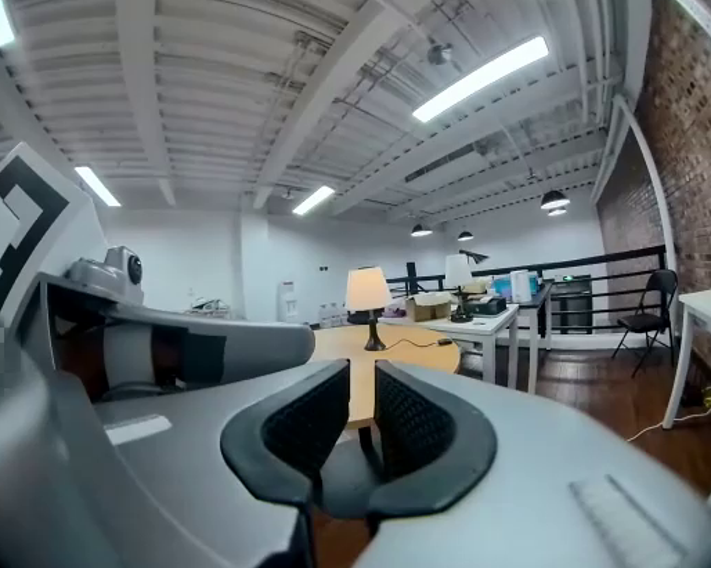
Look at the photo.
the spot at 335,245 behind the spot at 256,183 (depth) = 1.90 m
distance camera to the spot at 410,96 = 1.69 m
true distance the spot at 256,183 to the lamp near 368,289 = 3.41 m
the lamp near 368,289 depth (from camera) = 0.85 m
